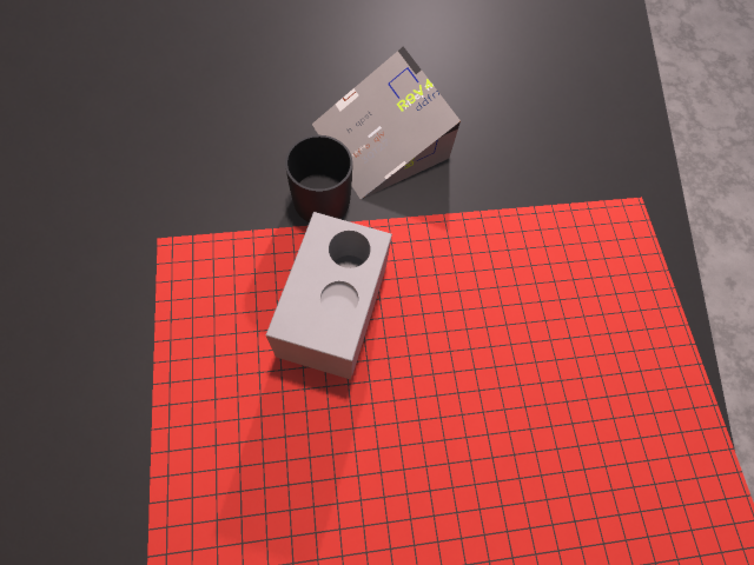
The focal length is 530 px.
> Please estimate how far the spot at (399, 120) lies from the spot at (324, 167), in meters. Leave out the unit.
0.072
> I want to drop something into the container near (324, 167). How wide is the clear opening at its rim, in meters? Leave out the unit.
0.045
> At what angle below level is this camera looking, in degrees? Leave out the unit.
67
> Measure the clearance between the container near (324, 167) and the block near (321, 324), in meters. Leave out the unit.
0.017
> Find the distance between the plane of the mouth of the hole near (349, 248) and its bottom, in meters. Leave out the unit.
0.040
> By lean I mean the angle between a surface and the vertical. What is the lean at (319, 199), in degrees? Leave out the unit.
1
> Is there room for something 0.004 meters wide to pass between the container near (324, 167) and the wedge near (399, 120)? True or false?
true
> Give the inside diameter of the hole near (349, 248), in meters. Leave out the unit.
0.028
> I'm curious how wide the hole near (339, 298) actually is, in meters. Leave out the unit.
0.025
